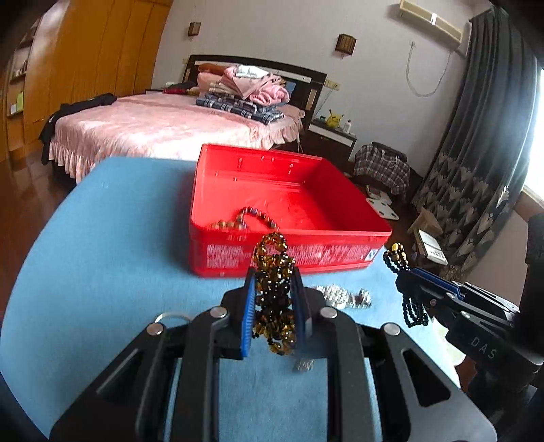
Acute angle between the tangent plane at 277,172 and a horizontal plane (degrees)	89
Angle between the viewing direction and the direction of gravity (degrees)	54
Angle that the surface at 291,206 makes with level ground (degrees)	1
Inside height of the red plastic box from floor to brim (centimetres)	6.5
